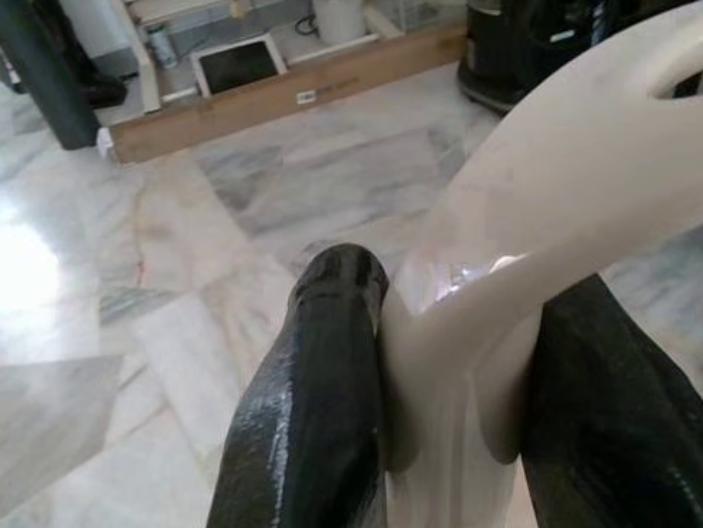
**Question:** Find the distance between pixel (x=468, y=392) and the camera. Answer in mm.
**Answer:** 67 mm

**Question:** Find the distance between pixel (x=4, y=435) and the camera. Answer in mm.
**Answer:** 992 mm

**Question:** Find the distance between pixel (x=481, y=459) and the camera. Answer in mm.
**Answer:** 78 mm

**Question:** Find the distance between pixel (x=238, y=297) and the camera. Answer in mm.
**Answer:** 1133 mm

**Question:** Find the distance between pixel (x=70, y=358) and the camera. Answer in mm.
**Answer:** 1095 mm

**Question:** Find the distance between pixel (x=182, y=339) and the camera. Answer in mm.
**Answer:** 1077 mm

